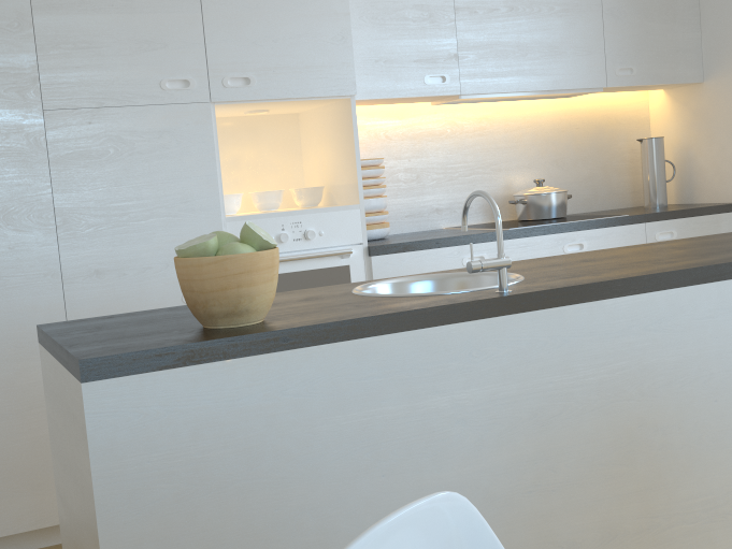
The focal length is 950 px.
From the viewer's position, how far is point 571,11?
4412mm

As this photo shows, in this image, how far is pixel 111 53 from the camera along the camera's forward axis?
10.9 ft

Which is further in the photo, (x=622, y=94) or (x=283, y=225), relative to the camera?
(x=622, y=94)

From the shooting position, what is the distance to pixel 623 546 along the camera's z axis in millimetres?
2103

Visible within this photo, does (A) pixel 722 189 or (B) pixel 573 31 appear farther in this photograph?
(A) pixel 722 189

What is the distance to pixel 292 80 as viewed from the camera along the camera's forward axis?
11.9 ft

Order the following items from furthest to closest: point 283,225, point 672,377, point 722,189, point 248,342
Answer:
point 722,189, point 283,225, point 672,377, point 248,342

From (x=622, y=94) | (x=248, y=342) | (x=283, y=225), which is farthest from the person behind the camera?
(x=622, y=94)

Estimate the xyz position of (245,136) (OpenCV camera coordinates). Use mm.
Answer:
(-529, -604, 4157)

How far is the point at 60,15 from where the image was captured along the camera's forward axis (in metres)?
3.24

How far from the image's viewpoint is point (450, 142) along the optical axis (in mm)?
4618

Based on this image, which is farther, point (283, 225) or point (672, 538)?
point (283, 225)

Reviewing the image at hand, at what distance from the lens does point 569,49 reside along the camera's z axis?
4418mm

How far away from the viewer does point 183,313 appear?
2.10 meters

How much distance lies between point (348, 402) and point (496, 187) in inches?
122

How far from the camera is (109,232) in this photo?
11.0ft

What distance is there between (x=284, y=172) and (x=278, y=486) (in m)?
2.65

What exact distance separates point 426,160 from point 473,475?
9.20ft

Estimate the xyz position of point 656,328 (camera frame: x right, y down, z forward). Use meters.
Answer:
(0.63, 0.12, 2.11)

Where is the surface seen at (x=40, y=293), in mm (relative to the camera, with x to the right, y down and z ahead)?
(-1130, 67, 3258)

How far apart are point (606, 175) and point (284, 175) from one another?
1810 mm

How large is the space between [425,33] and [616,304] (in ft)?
7.63

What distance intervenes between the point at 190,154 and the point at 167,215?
24cm
